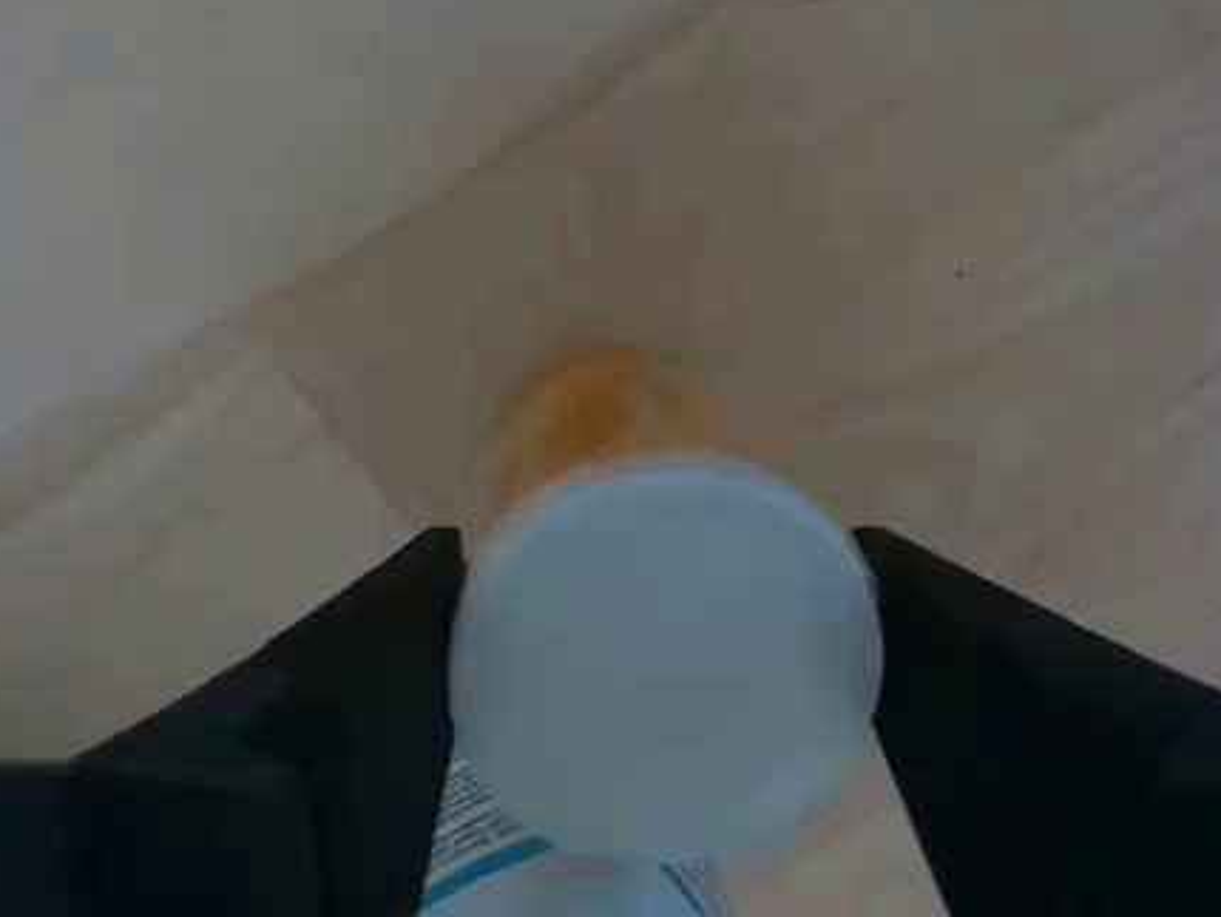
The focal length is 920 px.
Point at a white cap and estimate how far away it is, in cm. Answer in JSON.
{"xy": [665, 674], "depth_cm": 8.7}
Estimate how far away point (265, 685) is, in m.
0.068
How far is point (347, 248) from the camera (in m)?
0.137
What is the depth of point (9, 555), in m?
0.147
